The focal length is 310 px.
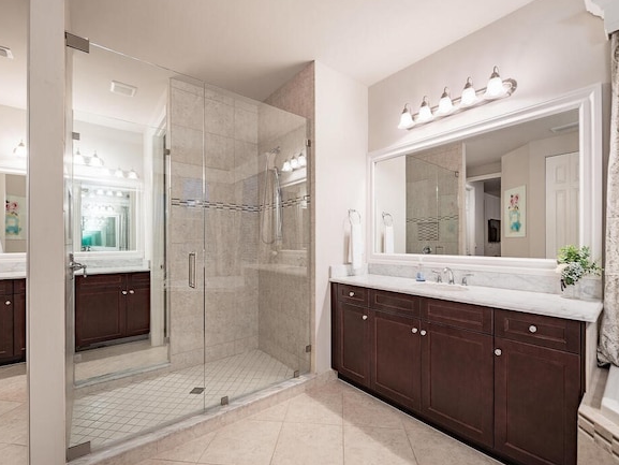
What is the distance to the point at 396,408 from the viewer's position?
2.21 metres

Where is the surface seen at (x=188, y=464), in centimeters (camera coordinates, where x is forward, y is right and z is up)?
(166, -66, -127)

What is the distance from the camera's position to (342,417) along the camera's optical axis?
2.12 metres

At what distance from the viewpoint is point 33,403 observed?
139cm

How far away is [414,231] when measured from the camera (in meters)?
2.74

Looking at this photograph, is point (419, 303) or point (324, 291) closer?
point (419, 303)

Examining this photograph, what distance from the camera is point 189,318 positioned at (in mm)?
2500

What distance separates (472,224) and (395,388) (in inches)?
52.4

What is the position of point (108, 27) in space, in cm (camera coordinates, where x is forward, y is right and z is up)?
(227, -142, 145)

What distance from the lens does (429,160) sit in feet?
8.69

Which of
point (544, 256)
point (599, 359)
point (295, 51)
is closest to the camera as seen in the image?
point (599, 359)

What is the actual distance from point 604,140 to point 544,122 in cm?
35

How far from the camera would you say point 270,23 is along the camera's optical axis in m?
2.24

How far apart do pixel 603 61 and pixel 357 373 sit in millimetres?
2542

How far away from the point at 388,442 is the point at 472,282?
1241 millimetres

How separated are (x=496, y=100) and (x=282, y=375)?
8.66ft

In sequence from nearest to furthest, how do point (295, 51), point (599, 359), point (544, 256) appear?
point (599, 359) < point (544, 256) < point (295, 51)

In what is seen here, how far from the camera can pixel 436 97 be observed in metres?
2.55

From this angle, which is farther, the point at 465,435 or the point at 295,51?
the point at 295,51

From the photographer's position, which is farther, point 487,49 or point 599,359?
point 487,49

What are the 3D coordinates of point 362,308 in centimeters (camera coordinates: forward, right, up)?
(244, 42, -61)

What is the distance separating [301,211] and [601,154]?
6.52 feet

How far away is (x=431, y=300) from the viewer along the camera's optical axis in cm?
197
